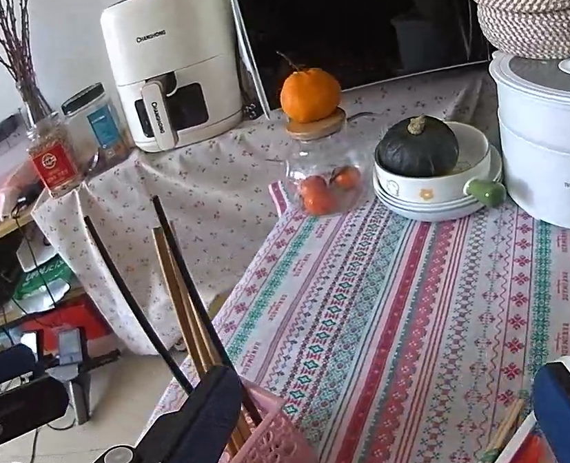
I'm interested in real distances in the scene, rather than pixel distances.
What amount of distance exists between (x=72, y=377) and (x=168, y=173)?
0.519 m

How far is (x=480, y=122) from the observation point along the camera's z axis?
0.697 m

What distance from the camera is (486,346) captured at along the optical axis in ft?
1.157

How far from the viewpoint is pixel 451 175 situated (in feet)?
1.488

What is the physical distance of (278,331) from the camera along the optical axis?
454 mm

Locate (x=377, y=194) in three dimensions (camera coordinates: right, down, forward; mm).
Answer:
(121, -49, 550)

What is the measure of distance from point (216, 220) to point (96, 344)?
538 mm

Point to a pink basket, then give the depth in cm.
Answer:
[267,460], 27.1 cm

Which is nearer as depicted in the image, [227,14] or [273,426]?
[273,426]

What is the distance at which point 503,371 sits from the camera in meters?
0.325

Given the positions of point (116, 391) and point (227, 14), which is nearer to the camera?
point (227, 14)

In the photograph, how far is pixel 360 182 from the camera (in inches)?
24.29

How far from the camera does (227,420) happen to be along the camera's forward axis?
4.24 inches

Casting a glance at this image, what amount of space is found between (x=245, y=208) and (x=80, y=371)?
540mm

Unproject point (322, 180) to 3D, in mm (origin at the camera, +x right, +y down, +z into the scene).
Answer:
(51, -71, 596)

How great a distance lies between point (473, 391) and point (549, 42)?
1.280 ft

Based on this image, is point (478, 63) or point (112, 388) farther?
point (112, 388)

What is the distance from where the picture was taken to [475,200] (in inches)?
18.45
